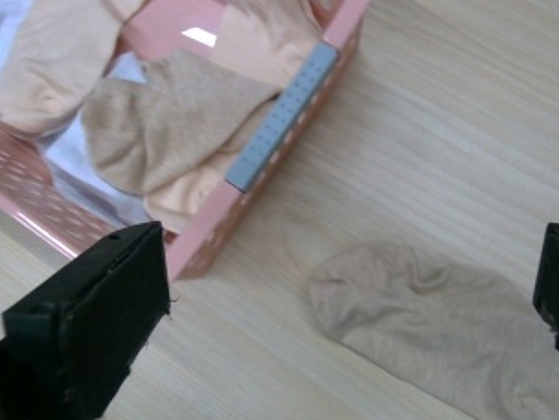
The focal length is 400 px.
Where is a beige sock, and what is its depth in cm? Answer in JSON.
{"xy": [436, 319], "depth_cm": 23.8}
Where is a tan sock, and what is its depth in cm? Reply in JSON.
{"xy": [160, 124], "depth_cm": 24.5}
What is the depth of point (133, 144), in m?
0.24
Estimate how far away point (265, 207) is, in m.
0.26
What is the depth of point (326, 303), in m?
0.24
